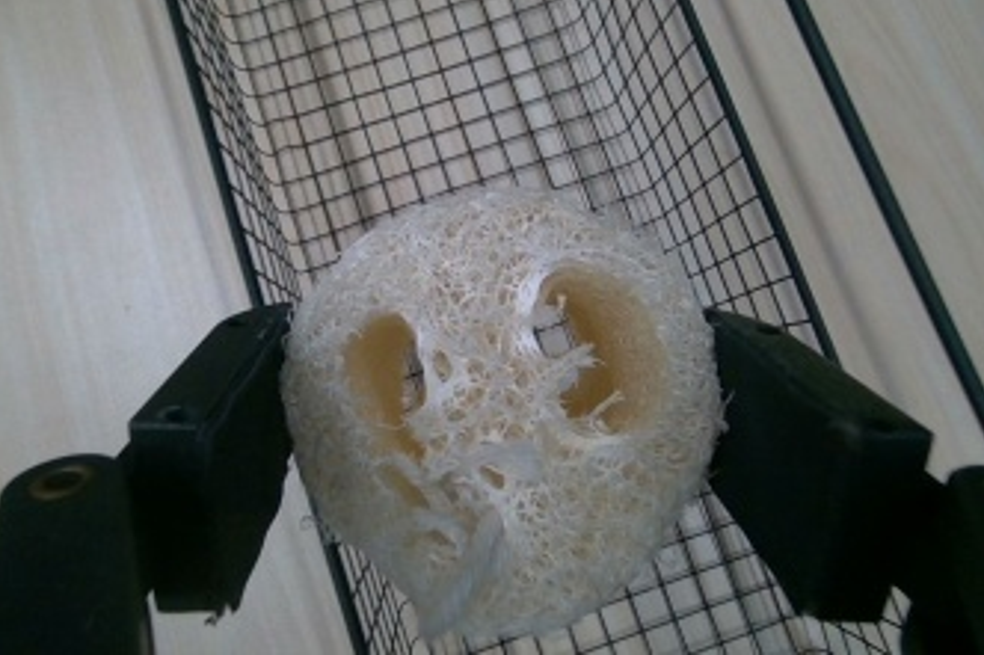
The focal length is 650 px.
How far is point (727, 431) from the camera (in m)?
0.09
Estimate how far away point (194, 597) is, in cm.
7.1
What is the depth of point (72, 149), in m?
0.27
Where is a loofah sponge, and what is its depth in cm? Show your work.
Position in the image: (502, 451)
Edge pixels: (359, 240), (647, 555)
Size in pixels = √((647 - 359)² + (555 - 240)²) = 427 px
Real size ≈ 5.4 cm
Depth = focal length × real size / size in pixels = 650 × 5.4 / 427 = 8.2 cm
